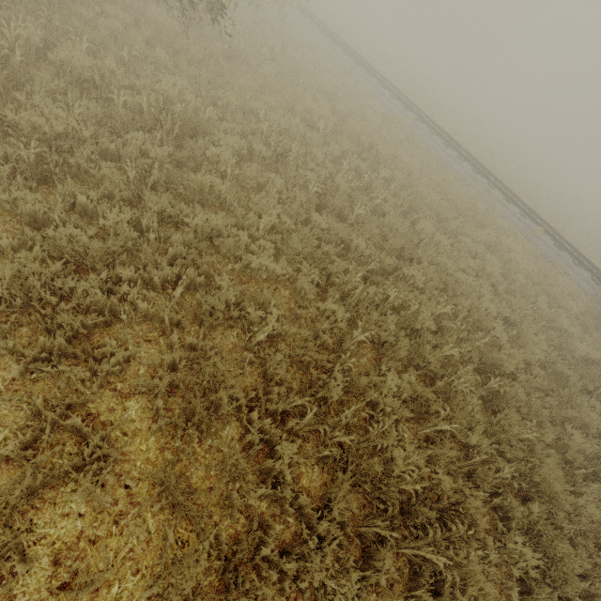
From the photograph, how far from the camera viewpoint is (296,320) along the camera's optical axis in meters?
5.02

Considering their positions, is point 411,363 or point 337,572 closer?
point 337,572

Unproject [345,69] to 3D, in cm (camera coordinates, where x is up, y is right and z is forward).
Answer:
(1297, 251, 1691)

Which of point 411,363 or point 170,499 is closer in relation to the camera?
point 170,499

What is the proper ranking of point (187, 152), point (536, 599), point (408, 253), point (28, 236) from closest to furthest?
point (28, 236) → point (536, 599) → point (187, 152) → point (408, 253)

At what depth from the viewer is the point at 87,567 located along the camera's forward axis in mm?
2447

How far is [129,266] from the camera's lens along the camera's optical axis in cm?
418

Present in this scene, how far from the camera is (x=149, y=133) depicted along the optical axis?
6113 mm

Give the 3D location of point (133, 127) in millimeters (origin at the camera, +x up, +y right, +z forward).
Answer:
(3290, -3166, 5707)

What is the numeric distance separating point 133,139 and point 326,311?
4.37m

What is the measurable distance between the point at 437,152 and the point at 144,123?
14.2m

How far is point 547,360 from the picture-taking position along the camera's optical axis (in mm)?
7836

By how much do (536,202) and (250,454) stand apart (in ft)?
83.0

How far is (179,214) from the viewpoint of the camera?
15.7 ft

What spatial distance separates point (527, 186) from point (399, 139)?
15547 mm

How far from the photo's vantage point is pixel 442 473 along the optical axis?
4.18 meters

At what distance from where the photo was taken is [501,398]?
19.2 feet

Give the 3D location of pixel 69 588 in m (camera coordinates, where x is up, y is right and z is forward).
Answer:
(-2.24, -1.81, 2.34)

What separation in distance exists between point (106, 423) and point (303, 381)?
2431mm

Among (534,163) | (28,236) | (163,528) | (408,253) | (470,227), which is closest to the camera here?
(163,528)

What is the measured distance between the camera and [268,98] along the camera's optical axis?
9.17 metres
